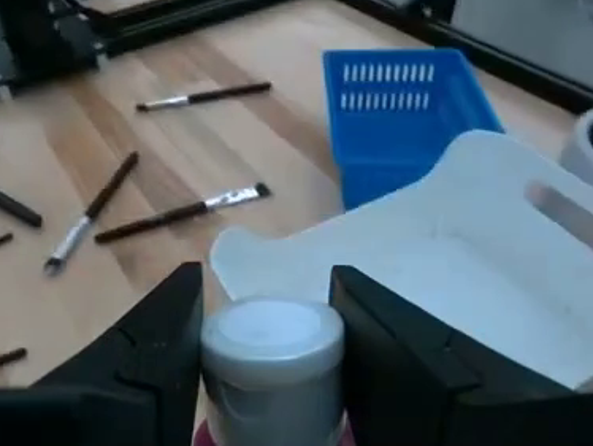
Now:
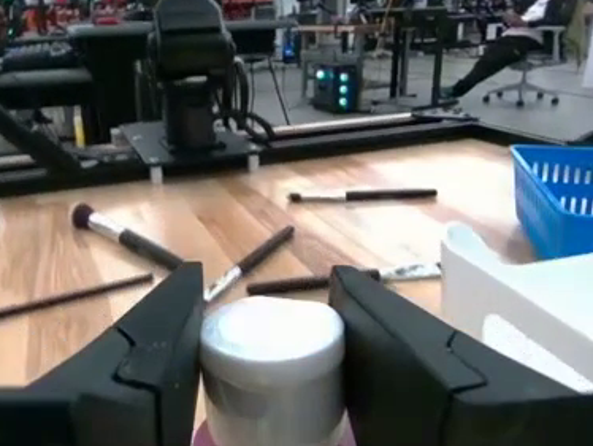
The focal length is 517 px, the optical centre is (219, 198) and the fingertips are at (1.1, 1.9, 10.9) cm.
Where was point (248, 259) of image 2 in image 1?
[97, 200]
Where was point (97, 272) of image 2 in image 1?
out of view
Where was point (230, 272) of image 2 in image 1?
[80, 220]
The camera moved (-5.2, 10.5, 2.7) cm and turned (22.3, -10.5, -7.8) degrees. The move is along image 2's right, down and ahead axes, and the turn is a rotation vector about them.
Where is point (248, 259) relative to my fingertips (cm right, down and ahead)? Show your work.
In image 1: (97, 200)
Lens distortion: small
Corrected for the turn = (97, 200) rotated by (-22.3, 10.5, 7.8) degrees = (176, 398)
Disparity in y = 398 − 259 = 139 px
Pixels from centre = 398 − 198 = 200 px
Depth = (focal length × move down − pixels from centre × move ahead) ÷ disparity = (517 × 10.5 − 200 × 2.7) ÷ 139 = (5428.5 − 540) ÷ 139 = 4888.5 ÷ 139 = 35.2 cm
Right of the camera = (x − centre x) × depth ÷ focal length = (248 − 219) × 35.2 ÷ 517 = 2.0 cm
Down from the camera = (y − centre y) × depth ÷ focal length = (259 − 198) × 35.2 ÷ 517 = 4.2 cm
From the fingertips = (right, down, depth) − fingertips = (2.0, 4.2, 35.2) − (1.1, 1.9, 10.9) = (0.9, 2.3, 24.3) cm
Between the fingers? no
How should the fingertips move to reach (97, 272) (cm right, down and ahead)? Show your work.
In image 1: out of view, so can't triangulate
Depth ≈ 35.1 cm
Right of the camera = (x − centre x) × depth ÷ focal length = (97 − 219) × 35.1 ÷ 517 = -8.3 cm
Down from the camera = (y − centre y) × depth ÷ focal length = (272 − 198) × 35.1 ÷ 517 = 5.0 cm
From the fingertips = (right, down, depth) − fingertips = (-8.3, 5.0, 35.1) − (1.1, 1.9, 10.9) = (-9.4, 3.1, 24.2) cm
Between the fingers? no
